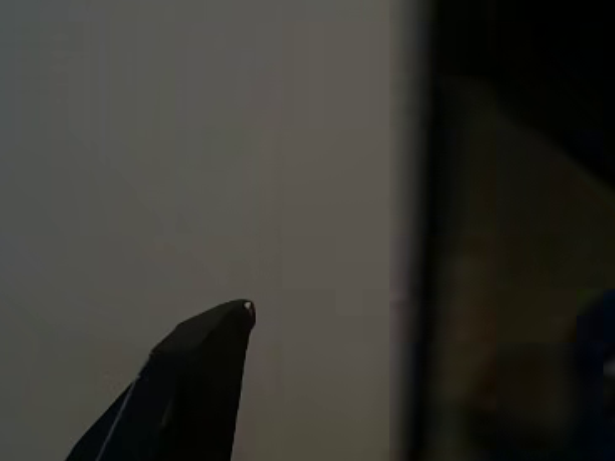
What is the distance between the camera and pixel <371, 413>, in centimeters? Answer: about 58.4 cm
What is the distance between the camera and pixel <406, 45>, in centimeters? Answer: about 41.3 cm
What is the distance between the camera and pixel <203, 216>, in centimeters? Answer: about 42.5 cm
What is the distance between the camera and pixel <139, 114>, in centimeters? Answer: about 37.7 cm
